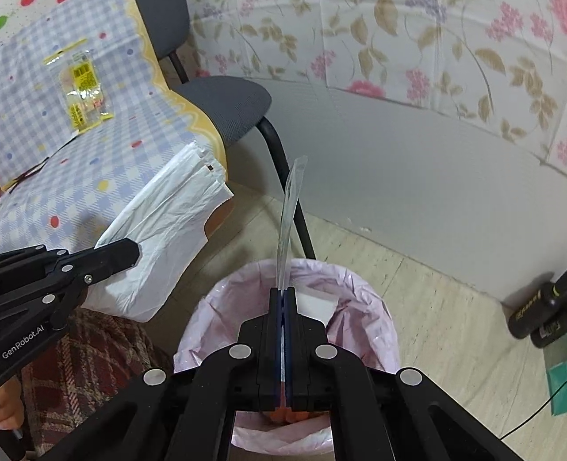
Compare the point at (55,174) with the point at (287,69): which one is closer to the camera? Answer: The point at (55,174)
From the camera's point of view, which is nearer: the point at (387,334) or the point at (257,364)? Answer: The point at (257,364)
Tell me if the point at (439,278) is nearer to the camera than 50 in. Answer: Yes
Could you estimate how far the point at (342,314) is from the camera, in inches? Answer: Around 15.0 in
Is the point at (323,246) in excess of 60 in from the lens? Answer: No
